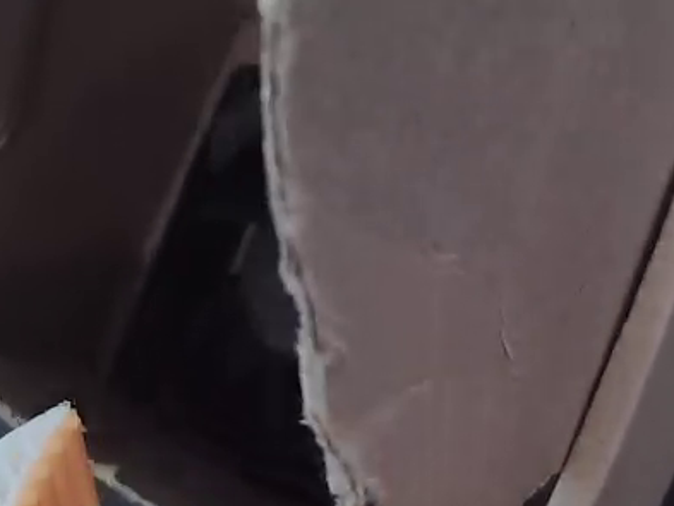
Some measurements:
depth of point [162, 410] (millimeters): 257
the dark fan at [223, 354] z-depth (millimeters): 253
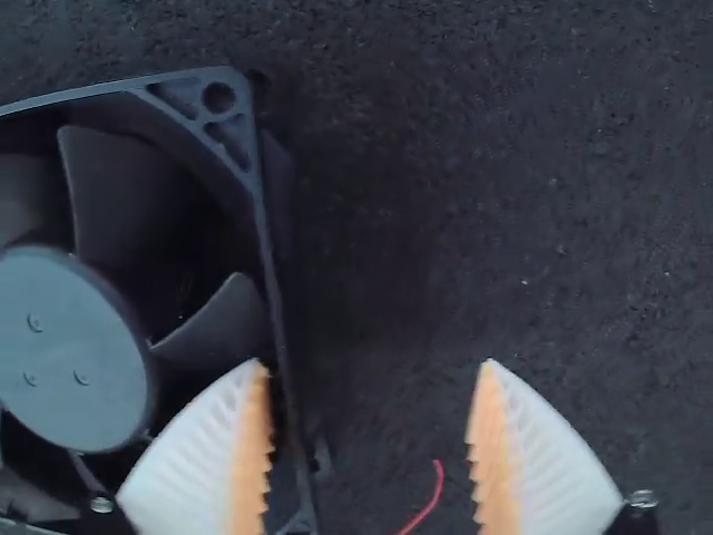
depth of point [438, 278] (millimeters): 120
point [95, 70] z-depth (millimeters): 106
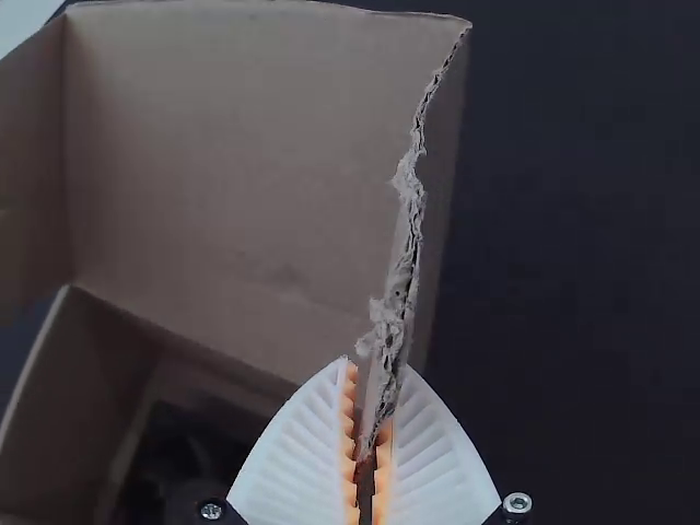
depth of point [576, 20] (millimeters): 373
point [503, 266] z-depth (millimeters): 302
